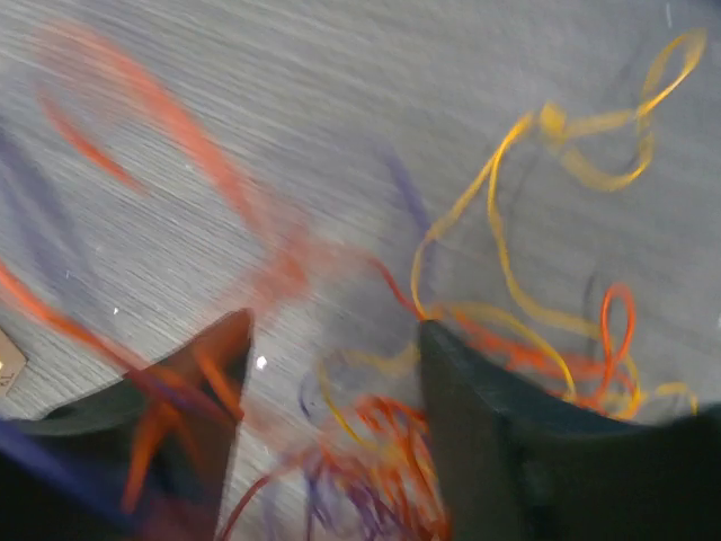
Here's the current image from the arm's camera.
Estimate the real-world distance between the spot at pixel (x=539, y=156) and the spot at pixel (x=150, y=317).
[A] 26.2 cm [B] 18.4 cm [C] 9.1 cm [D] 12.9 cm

[B] 18.4 cm

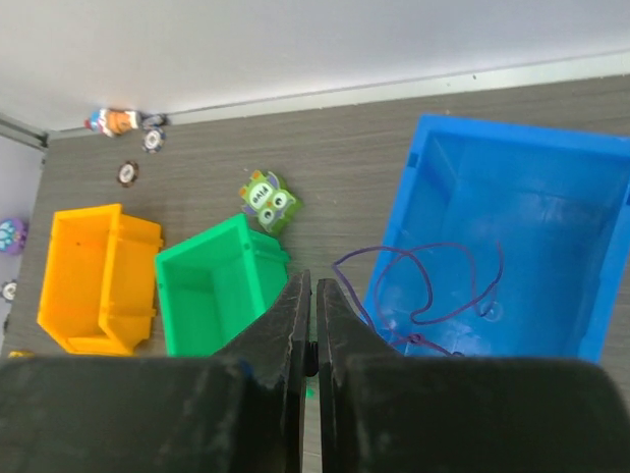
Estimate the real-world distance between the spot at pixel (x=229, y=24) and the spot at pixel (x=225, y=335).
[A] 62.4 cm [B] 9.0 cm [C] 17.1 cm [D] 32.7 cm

[D] 32.7 cm

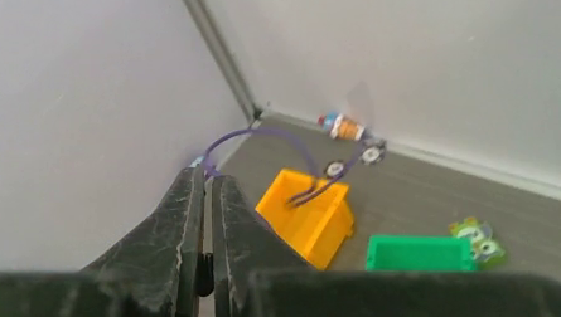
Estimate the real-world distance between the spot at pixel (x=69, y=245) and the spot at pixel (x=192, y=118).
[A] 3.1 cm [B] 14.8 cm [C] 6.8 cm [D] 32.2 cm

[D] 32.2 cm

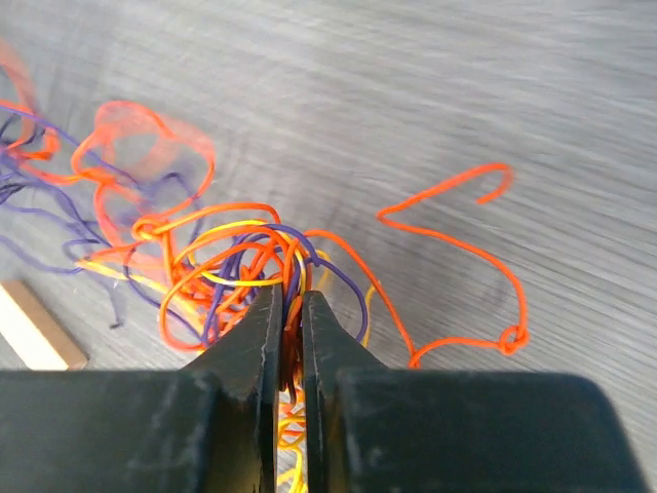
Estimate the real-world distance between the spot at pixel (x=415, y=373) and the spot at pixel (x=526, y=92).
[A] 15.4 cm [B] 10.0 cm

[A] 15.4 cm

